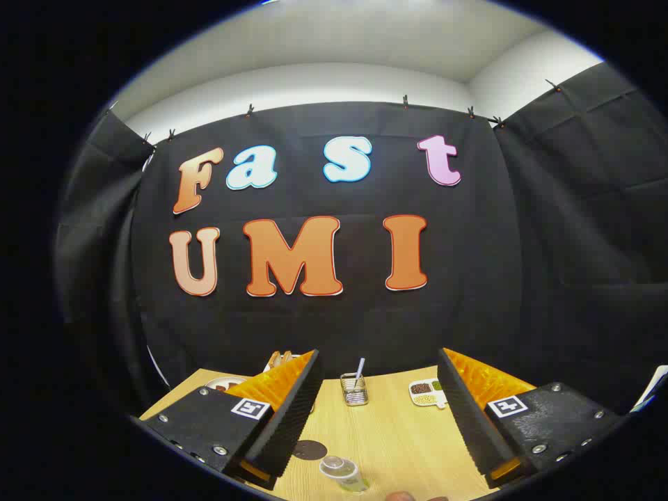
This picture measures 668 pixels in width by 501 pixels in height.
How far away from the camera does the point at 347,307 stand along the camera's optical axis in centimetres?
75.8

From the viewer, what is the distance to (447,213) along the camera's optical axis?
77.8cm

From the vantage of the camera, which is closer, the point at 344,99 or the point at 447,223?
the point at 447,223

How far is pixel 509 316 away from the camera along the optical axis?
70.6 centimetres

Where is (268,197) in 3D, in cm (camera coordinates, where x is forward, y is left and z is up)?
(83.1, 25.8, 23.0)

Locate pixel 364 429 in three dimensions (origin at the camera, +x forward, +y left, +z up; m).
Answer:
(0.419, -0.045, -0.543)

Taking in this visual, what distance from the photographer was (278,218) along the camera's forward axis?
812 millimetres

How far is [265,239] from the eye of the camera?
80.2 cm

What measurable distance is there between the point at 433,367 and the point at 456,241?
0.583 metres

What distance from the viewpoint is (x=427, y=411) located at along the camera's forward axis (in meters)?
0.453

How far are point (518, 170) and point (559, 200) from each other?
11.40 inches

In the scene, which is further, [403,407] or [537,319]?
[537,319]

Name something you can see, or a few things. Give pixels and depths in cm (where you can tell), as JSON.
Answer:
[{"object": "plate", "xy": [225, 383], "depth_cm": 65.1}, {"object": "dark round coaster", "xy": [309, 449]}, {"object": "wooden worktop", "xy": [389, 438]}, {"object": "clear plastic cup", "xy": [342, 472]}, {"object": "small wire holder", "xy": [353, 390]}]

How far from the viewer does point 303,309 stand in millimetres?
769

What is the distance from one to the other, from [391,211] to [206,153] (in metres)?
0.946

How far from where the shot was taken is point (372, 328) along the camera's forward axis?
74.8 cm

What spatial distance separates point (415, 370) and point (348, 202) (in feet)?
2.556

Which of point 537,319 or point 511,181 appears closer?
point 537,319
